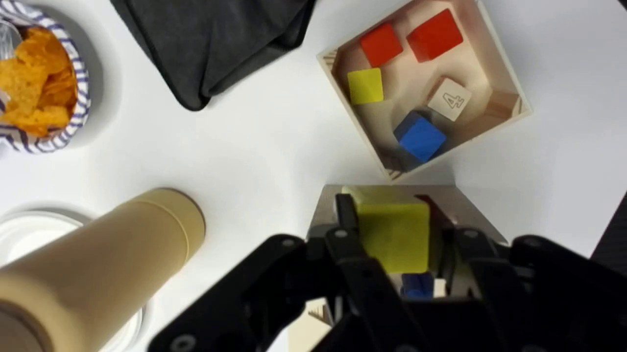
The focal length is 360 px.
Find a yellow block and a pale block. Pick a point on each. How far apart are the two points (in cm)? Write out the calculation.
Yellow block: at (364, 79), depth ≈ 32.8 cm
Pale block: at (449, 97), depth ≈ 32.9 cm
Offset across the image ≈ 7.9 cm
Depth offset = 32.9 - 32.8 = 0.1 cm
Total distance = √(offset across the image² + depth offset²) = √(7.9² + 0.1²) = 7.9 cm
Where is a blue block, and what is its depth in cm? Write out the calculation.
Location: (421, 138)
Edge pixels: (407, 150), (430, 123)
Apparent size = √((430 - 407)² + (150 - 123)²) = 35 px
Actual size ≈ 3.0 cm
Depth = focal length × actual size / apparent size = 360 × 3.0 / 35 = 30.9 cm
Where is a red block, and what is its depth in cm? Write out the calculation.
Location: (434, 38)
Edge pixels: (426, 22), (444, 53)
Apparent size = √((444 - 426)² + (53 - 22)²) = 36 px
Actual size ≈ 2.9 cm
Depth = focal length × actual size / apparent size = 360 × 2.9 / 36 = 29.0 cm
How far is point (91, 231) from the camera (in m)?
0.296
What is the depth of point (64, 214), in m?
0.438
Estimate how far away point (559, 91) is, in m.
0.343
